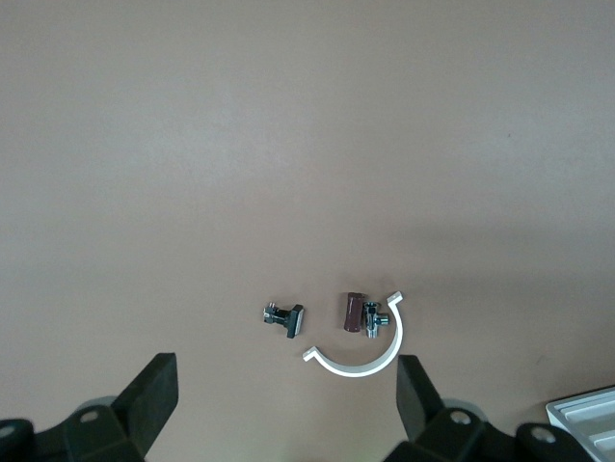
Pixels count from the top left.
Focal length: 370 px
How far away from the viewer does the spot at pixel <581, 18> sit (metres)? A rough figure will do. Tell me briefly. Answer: Maybe 0.56m.
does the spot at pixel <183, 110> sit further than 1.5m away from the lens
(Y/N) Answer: N
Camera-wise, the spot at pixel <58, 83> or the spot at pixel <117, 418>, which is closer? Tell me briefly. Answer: The spot at pixel <117, 418>.
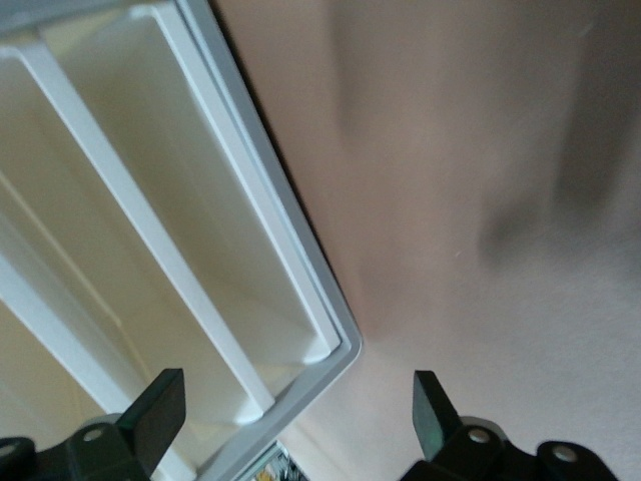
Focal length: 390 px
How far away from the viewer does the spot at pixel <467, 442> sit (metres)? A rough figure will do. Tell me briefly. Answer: Maybe 0.10m.
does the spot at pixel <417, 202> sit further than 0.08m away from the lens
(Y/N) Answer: Y
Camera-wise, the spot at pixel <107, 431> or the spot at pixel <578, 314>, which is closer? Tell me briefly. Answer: The spot at pixel <107, 431>.
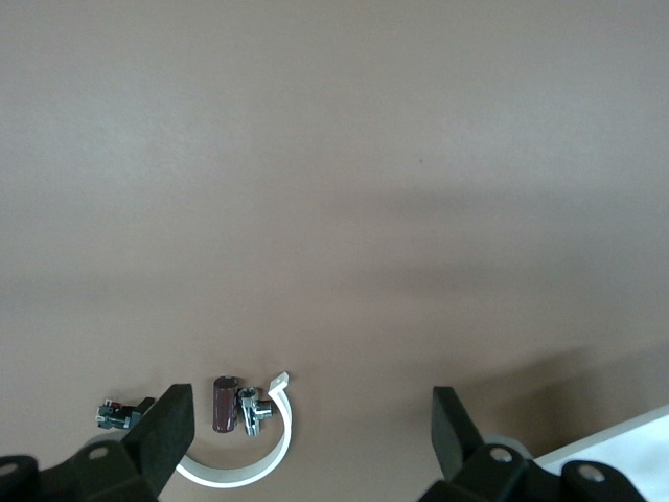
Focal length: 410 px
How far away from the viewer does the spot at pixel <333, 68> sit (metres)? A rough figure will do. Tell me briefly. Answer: Maybe 0.44m.
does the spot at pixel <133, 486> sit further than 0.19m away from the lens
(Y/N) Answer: N
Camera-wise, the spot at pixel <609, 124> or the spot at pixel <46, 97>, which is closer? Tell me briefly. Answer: The spot at pixel <46, 97>.
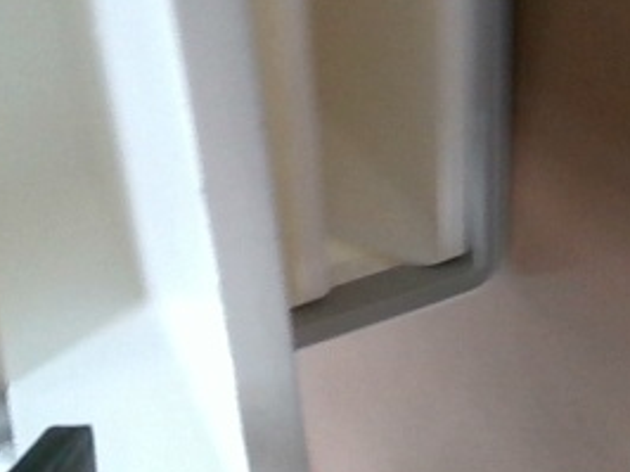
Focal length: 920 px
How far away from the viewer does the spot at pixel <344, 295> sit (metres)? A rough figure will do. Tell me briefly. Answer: Maybe 0.40m.
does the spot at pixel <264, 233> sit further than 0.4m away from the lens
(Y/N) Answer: N
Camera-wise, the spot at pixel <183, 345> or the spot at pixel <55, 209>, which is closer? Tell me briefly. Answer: The spot at pixel <183, 345>.
